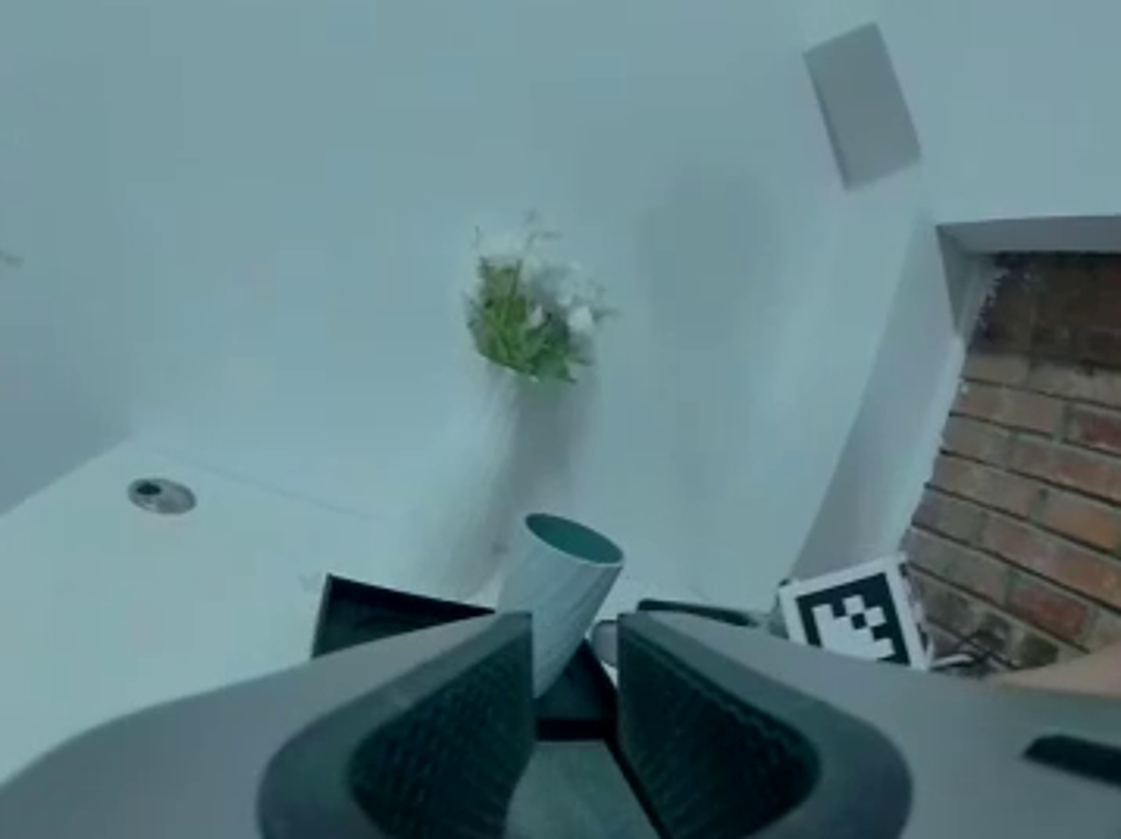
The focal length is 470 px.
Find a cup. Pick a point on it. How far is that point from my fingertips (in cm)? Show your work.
Where the fingertips would meet: at (608, 612), depth ≈ 11.0 cm
Cup: at (568, 580), depth ≈ 29.1 cm
Ahead = object depth − fingertip depth = 29.1 − 11.0 = 18.1 cm
Right of the fingertips ≈ -1.3 cm
Down from the fingertips ≈ 6.6 cm
Total distance = √(ahead² + right² + down²) = √(18.1² + (-1.3)² + 6.6²) = 19.3 cm
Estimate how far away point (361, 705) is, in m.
0.07
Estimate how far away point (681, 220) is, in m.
0.60
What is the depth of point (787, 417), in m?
0.67
